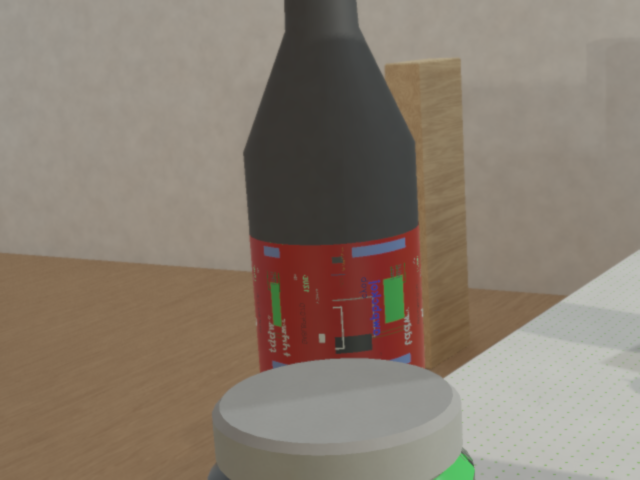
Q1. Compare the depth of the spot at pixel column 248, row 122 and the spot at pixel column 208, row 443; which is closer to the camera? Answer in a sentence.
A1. Between the spot at pixel column 248, row 122 and the spot at pixel column 208, row 443, the one more in the foreground is the spot at pixel column 208, row 443.

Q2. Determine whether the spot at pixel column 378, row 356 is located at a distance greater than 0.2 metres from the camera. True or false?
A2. True

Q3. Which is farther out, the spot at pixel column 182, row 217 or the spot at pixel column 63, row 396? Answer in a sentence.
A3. Comparing the spot at pixel column 63, row 396 and the spot at pixel column 182, row 217, the more distant object is the spot at pixel column 182, row 217.

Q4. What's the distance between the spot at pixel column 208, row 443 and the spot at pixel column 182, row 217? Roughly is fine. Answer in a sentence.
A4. The spot at pixel column 208, row 443 and the spot at pixel column 182, row 217 sit about 2.0 metres from each other.

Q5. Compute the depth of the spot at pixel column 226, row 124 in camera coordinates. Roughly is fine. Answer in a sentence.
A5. From the viewpoint of this photo, the spot at pixel column 226, row 124 is 4.1 metres away.

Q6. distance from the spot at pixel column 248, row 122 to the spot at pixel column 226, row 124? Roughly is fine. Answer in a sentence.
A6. The direct distance between the spot at pixel column 248, row 122 and the spot at pixel column 226, row 124 works out to 0.1 metres.

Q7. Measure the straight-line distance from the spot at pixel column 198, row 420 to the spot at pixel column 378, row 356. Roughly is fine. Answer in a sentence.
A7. The spot at pixel column 378, row 356 lies at a distance from the spot at pixel column 198, row 420 of about 2.3 metres.

